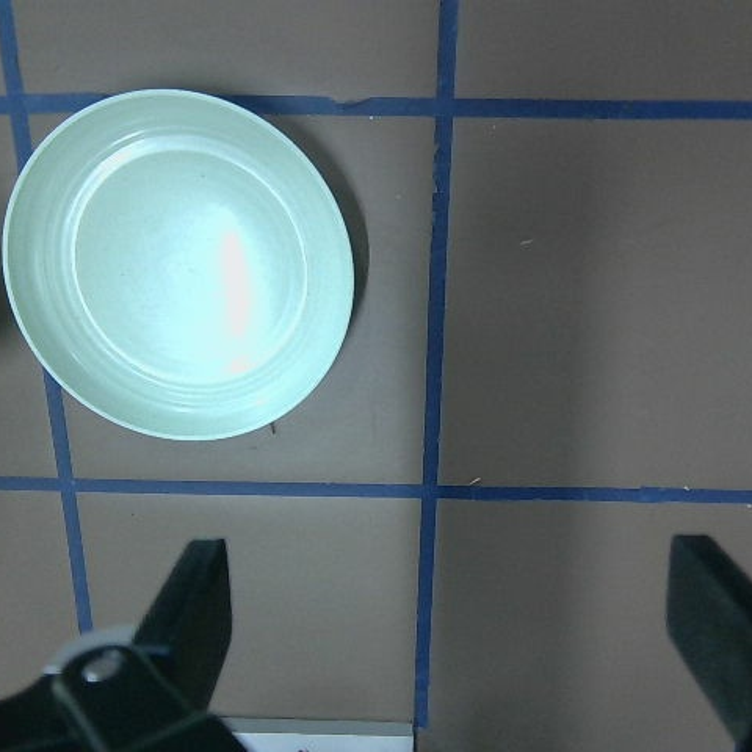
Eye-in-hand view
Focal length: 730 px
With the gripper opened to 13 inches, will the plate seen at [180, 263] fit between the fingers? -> Yep
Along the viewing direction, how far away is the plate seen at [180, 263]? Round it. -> 43 centimeters, roughly.
